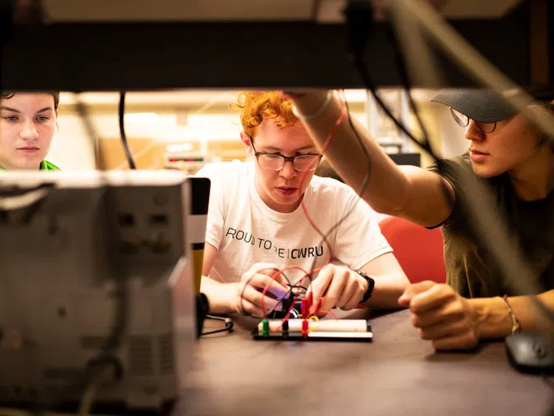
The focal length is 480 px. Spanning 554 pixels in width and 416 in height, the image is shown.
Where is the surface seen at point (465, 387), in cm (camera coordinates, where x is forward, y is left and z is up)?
(57, -23, -21)

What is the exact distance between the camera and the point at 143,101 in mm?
5638

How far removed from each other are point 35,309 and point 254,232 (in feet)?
3.38

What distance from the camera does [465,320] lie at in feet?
2.38

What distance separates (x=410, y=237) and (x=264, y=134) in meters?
0.66

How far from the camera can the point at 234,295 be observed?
3.18 feet

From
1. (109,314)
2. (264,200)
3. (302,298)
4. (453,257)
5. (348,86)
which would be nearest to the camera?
(109,314)

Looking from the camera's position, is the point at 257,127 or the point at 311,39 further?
the point at 257,127

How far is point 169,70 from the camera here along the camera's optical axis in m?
0.58

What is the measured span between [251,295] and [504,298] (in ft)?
1.47

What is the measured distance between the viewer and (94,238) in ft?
1.69

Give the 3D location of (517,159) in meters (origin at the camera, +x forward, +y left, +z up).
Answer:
(1.05, -0.53, 0.11)

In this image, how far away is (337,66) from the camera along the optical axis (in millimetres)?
577

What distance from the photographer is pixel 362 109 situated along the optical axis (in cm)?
527

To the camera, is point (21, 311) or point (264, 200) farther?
point (264, 200)

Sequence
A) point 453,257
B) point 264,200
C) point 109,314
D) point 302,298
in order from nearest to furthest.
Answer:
point 109,314 → point 302,298 → point 453,257 → point 264,200

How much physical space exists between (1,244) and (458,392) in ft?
1.75

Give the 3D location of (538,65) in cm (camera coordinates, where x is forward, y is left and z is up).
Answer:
(58, -32, 17)

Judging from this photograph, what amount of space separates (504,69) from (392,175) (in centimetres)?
44

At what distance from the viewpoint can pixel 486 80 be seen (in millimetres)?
555

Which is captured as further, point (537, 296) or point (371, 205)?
point (371, 205)

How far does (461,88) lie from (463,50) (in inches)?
2.0

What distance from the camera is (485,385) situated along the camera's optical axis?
1.87 ft
